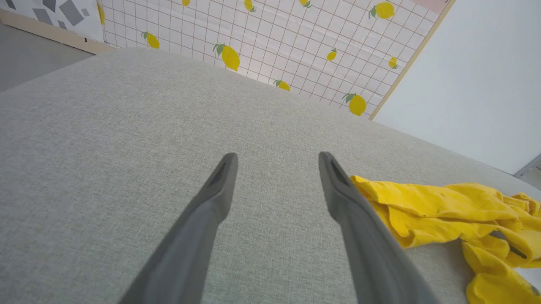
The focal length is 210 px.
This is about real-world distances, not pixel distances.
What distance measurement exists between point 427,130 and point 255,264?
4.404 feet

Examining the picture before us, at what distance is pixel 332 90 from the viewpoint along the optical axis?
900mm

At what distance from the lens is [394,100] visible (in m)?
1.042

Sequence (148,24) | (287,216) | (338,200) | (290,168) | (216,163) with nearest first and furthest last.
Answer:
(338,200) < (287,216) < (216,163) < (290,168) < (148,24)

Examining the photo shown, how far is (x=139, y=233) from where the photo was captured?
5.48 inches

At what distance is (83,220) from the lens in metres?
0.135

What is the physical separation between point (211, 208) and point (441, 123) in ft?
4.590

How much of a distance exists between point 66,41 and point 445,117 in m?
1.954

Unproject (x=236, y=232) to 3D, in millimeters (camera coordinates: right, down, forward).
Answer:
(-27, 67, 157)

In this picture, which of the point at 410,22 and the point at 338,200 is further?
the point at 410,22

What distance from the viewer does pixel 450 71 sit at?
0.927 meters

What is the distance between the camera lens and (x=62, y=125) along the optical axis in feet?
0.618

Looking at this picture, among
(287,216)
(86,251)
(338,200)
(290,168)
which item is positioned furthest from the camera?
(290,168)

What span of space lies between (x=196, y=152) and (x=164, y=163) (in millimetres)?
32

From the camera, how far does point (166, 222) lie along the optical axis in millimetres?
149

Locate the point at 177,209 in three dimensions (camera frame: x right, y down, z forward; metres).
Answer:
(-0.073, 0.050, 0.158)

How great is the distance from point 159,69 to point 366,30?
740 mm

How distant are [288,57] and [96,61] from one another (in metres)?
0.676

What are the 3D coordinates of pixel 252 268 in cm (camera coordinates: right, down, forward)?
(-1.3, 8.7, 14.2)

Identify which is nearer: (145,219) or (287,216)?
(145,219)

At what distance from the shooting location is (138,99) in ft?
0.800

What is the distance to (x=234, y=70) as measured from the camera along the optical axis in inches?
35.62

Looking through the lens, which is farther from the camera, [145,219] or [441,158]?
[441,158]
